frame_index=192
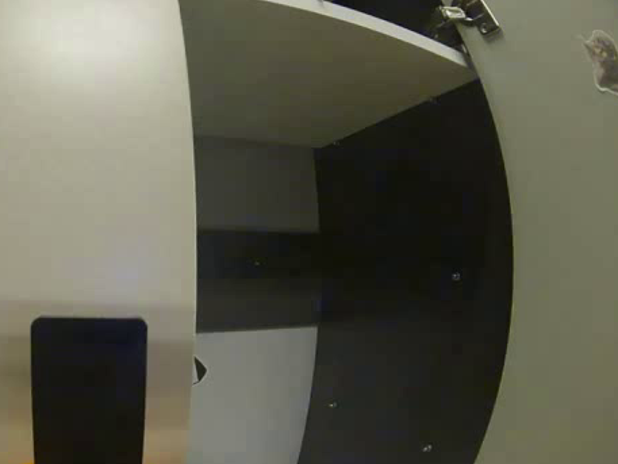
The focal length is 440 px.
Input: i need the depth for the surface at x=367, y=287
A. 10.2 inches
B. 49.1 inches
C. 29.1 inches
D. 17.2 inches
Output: D
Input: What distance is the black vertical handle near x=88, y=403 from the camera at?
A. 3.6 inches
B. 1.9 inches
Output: A
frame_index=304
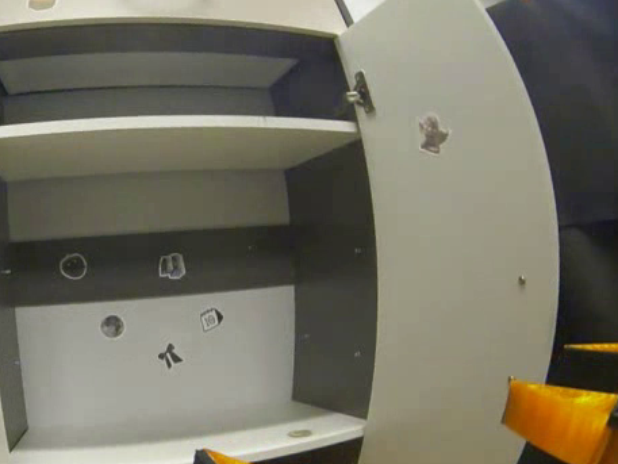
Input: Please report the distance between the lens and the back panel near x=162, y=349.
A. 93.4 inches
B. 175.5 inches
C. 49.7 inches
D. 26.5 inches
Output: D
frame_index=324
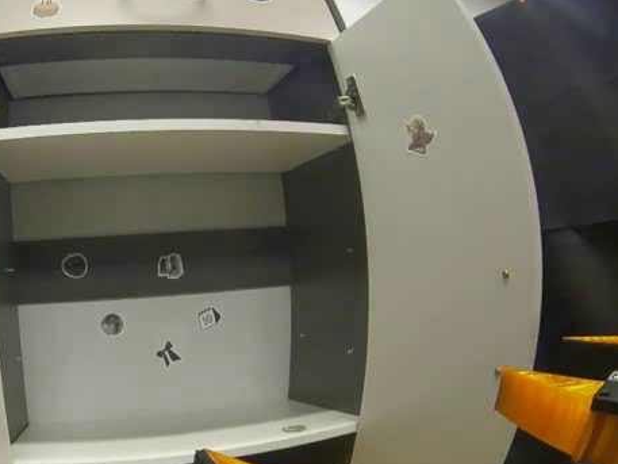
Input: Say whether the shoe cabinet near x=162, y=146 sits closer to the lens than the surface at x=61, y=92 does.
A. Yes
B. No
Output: A
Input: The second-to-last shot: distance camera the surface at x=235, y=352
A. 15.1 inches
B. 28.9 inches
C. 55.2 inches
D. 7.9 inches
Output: B
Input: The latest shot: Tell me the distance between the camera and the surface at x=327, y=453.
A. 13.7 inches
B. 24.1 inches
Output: B
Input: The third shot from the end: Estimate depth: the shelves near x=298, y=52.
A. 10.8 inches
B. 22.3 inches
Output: A
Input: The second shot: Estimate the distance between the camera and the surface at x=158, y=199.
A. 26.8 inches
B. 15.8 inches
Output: A
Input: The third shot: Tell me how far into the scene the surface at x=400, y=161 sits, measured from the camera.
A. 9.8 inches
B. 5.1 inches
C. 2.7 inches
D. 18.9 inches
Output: D
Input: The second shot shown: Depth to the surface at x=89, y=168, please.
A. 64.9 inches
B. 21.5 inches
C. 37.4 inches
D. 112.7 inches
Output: B
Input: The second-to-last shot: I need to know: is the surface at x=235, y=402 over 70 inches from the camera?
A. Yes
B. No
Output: B
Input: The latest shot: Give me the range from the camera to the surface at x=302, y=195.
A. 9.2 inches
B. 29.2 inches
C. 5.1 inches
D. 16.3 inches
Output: B
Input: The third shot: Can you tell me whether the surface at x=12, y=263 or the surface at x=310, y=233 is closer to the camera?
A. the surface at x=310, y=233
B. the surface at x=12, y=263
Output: B
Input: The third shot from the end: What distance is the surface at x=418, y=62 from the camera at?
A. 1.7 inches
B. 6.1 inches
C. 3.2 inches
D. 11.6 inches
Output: D
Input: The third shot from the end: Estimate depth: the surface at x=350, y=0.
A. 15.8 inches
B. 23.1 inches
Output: A
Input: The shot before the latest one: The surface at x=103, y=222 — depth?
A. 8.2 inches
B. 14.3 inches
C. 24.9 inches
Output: C
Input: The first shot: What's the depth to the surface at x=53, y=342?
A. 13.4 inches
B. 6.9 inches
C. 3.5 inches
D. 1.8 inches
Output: C
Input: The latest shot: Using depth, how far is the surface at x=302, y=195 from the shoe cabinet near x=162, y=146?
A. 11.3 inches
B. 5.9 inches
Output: A
